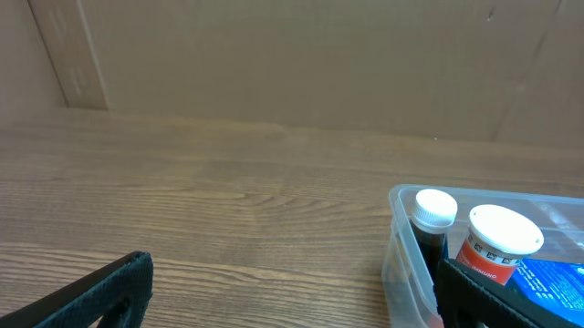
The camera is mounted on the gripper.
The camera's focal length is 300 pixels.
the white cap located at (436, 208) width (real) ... 2.9cm.
